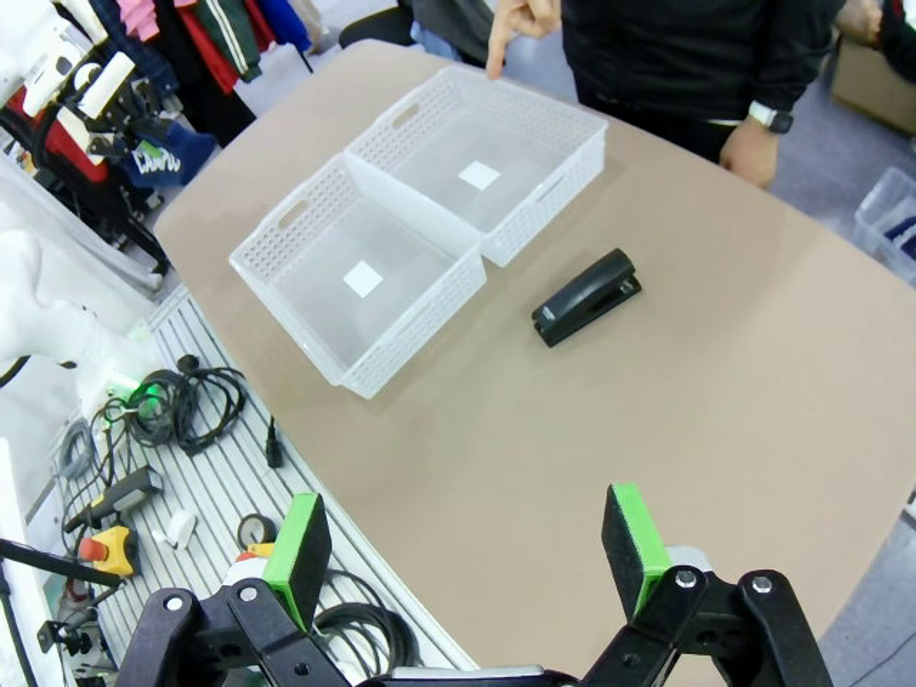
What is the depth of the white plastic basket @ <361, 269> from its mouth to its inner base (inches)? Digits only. 2.8
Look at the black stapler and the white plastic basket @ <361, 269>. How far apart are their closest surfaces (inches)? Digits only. 3.1
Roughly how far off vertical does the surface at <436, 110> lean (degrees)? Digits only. 11
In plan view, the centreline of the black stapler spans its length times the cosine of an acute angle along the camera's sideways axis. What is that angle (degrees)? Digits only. 28
